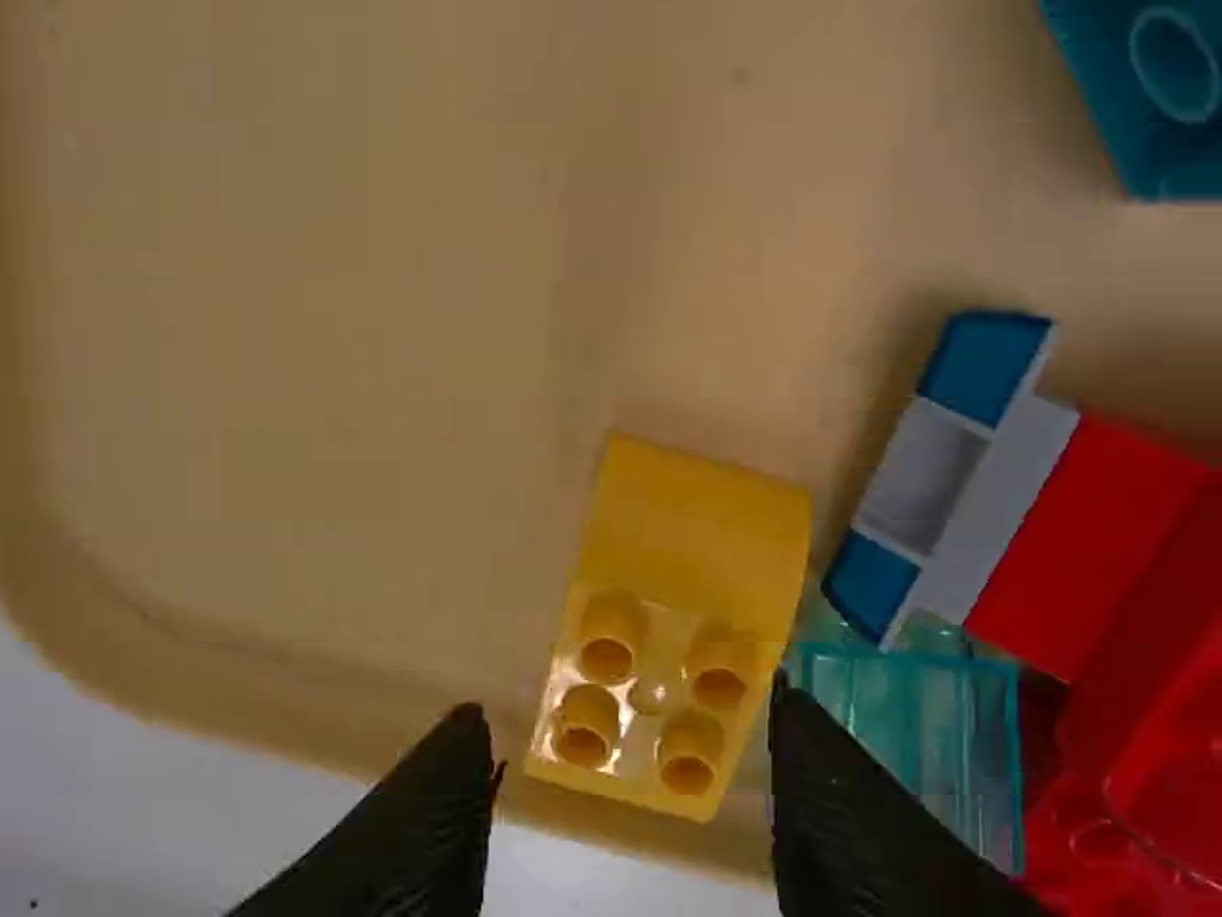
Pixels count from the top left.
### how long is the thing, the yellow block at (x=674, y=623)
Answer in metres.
0.056 m.

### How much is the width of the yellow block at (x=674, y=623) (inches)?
1.3 in.

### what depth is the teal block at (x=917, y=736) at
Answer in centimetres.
11.4 cm.

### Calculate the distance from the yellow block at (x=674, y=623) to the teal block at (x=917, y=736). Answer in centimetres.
4.3 cm.

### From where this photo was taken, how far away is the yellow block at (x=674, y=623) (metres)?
0.107 m.

